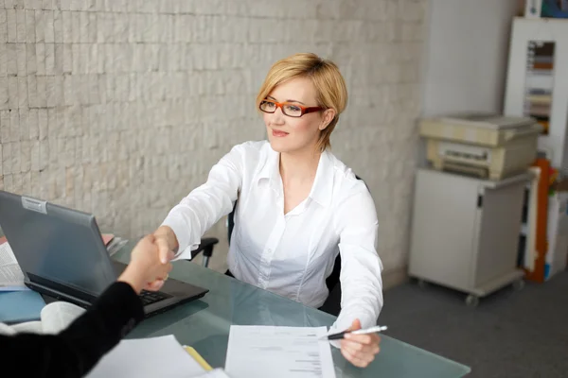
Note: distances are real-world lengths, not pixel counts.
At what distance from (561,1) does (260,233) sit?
10.4 ft

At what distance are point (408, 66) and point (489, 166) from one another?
73 cm

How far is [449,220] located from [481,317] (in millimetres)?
582

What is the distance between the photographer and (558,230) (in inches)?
172

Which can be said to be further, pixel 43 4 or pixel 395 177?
pixel 395 177

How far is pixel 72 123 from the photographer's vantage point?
101 inches

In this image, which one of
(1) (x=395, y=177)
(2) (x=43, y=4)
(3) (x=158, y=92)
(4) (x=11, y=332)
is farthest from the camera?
(1) (x=395, y=177)

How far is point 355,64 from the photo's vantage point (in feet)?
11.9

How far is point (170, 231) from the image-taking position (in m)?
1.79

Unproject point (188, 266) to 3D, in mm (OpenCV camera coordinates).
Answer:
(-297, 241, 2135)

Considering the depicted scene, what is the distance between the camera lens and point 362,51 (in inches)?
143

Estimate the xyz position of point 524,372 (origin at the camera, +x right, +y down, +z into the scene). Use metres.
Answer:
(1.12, 0.86, 3.18)

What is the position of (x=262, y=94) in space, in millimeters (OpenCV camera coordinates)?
(-64, -288, 2072)

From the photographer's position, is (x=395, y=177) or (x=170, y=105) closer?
(x=170, y=105)

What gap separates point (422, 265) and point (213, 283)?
2.42 meters

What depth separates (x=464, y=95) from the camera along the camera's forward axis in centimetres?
433

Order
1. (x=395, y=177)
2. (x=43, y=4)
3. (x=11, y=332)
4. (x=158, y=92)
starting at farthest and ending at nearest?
(x=395, y=177) > (x=158, y=92) > (x=43, y=4) > (x=11, y=332)

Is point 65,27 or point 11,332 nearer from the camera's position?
point 11,332

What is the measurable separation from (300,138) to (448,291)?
7.96 ft

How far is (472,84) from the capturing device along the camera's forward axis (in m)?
4.39

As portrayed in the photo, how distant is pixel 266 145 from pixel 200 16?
0.89 metres

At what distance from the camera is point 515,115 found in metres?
4.44

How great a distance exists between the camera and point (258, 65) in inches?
125
